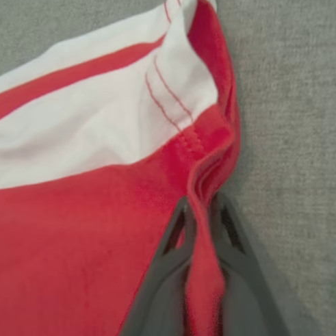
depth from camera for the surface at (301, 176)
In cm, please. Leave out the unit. 8.6
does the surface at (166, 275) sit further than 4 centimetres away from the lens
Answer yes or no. Yes
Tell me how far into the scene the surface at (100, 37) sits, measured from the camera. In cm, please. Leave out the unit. 13.9
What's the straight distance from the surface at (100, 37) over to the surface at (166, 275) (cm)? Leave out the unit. 10.5
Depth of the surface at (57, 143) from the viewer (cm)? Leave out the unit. 13.0
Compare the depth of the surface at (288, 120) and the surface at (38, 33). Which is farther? surface at (38, 33)
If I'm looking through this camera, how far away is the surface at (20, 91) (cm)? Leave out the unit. 14.8
